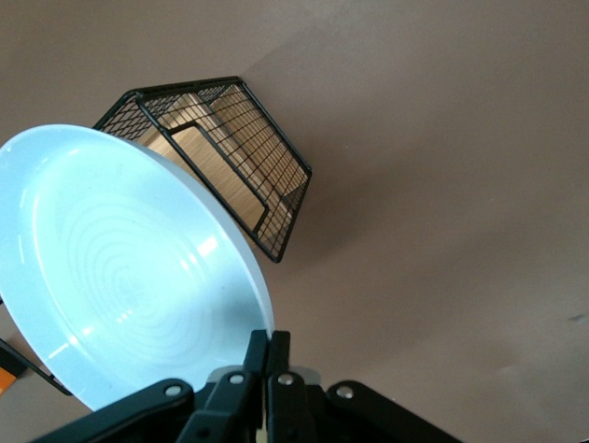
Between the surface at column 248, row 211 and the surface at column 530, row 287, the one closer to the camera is the surface at column 248, row 211.
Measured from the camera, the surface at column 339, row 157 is 48.3 cm away.
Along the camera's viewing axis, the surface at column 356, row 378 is 63.7 cm out.
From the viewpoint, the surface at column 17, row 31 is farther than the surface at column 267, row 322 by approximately 32.4 cm.
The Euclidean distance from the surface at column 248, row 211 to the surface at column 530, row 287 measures 43.3 cm.
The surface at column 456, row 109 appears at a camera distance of 43.8 cm.
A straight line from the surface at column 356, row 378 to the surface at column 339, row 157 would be 39.7 cm long.
